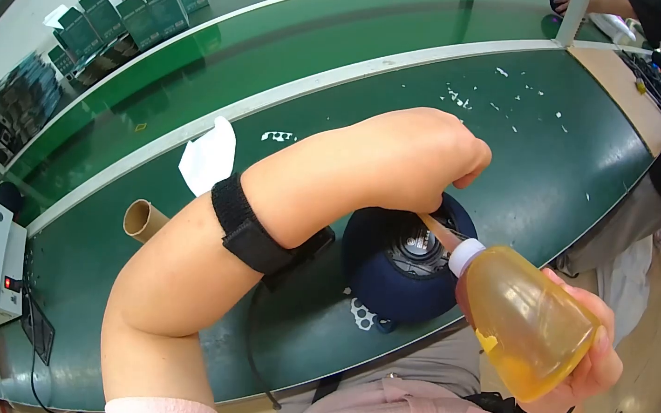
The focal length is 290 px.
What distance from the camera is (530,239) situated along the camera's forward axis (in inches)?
12.28

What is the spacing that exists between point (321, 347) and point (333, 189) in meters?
0.21

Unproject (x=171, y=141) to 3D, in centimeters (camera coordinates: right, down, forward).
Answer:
(-27.0, -11.3, 42.4)

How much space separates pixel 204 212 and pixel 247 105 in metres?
0.35

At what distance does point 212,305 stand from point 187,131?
37.8 centimetres

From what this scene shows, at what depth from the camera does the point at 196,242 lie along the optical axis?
0.488 feet

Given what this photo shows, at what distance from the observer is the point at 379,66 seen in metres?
0.47

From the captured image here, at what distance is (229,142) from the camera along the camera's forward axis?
1.344 ft

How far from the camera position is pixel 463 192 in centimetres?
35.1

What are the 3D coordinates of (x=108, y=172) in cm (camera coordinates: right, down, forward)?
(-42.6, -7.0, 42.6)

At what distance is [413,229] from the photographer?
0.793 feet

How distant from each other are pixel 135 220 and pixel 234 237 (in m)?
0.22

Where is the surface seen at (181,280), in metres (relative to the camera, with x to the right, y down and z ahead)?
(-0.087, 0.043, 0.147)

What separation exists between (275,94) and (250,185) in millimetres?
352

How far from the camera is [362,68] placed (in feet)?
1.53

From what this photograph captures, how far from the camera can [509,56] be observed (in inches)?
19.36

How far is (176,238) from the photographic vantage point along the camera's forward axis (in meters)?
0.15
